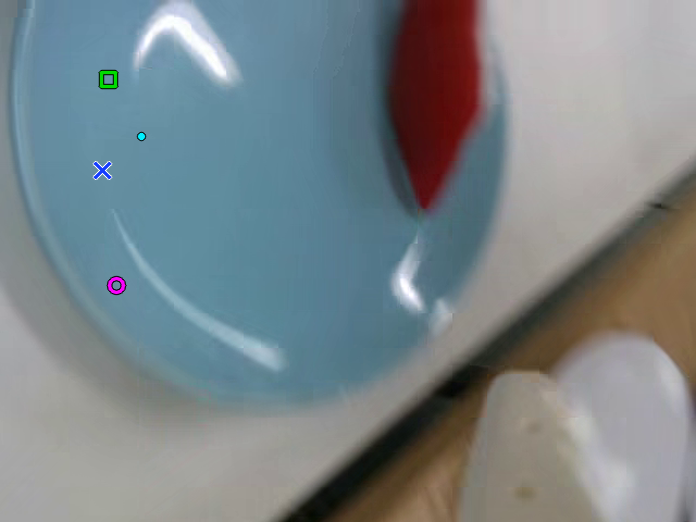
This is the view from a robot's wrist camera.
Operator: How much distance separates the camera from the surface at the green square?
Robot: Roughly 8.6 in.
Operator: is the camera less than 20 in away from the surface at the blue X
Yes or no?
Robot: Yes.
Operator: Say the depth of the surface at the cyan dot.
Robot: Roughly 9.0 in.
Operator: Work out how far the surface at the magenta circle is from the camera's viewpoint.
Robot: Roughly 8.8 in.
